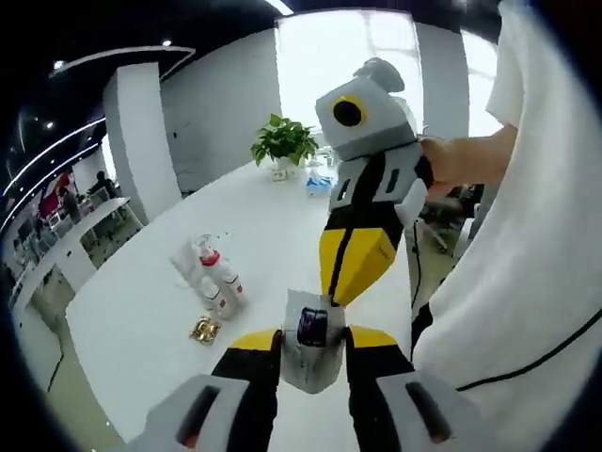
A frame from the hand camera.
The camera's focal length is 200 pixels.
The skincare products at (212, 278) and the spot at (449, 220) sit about 202.1 centimetres from each other.
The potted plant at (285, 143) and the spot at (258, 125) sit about 169.5 centimetres from each other.
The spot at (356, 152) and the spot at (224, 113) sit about 293.3 centimetres from each other.
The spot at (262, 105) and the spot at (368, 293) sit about 257.2 centimetres from each other.
